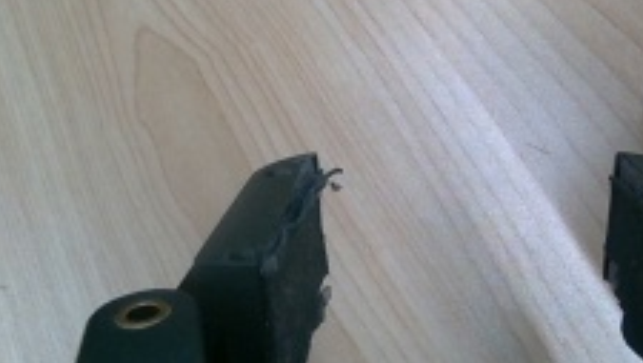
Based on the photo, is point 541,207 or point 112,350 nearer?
point 112,350

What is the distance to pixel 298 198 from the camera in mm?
91

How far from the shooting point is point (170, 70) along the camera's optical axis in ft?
0.656

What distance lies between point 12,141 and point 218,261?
15.2cm

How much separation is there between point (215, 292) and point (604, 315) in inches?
4.16

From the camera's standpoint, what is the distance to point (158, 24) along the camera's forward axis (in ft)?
0.683

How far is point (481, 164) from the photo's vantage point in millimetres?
164

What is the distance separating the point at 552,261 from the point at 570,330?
0.017 meters

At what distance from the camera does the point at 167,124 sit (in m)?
0.192

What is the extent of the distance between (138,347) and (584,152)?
129 mm

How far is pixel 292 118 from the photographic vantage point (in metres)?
0.183

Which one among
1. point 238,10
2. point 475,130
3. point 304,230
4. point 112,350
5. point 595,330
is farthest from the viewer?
point 238,10

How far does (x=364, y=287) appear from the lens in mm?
159

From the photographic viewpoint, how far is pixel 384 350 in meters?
0.152

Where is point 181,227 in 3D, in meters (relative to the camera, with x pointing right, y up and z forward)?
(-0.037, -0.012, 0.178)

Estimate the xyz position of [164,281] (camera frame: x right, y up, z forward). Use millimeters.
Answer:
(-41, -26, 173)

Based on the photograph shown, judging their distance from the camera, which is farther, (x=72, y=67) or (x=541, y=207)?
(x=72, y=67)

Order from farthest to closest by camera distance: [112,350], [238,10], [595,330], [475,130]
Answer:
[238,10]
[475,130]
[595,330]
[112,350]

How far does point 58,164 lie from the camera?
19.6cm

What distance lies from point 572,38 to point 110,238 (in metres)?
0.143

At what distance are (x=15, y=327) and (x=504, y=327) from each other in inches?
5.04

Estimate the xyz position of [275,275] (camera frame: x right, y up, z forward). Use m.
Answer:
(-0.005, -0.011, 0.076)

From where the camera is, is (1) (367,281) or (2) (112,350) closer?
(2) (112,350)
